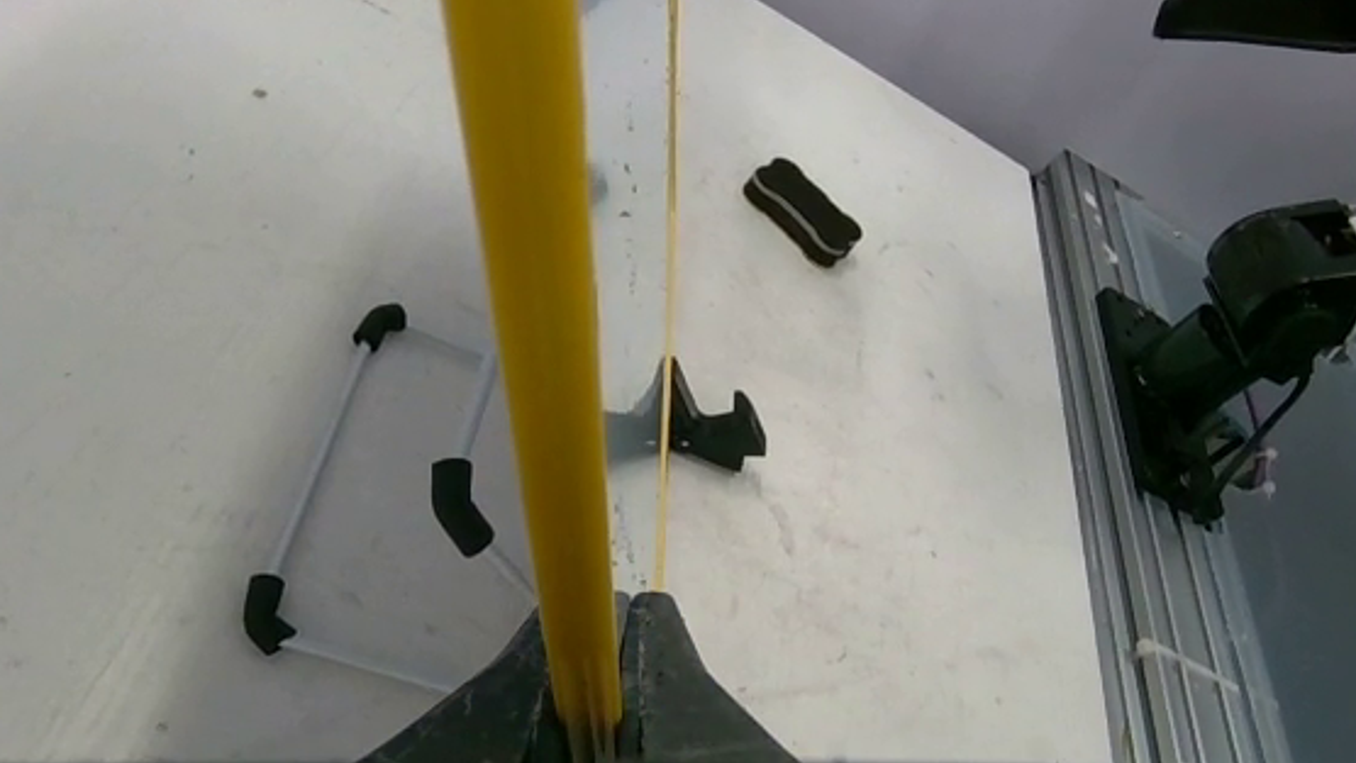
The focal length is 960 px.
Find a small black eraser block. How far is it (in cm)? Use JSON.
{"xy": [781, 191], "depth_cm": 56.1}
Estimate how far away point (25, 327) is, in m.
0.32
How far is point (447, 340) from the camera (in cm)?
40.0
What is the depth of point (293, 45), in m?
0.46
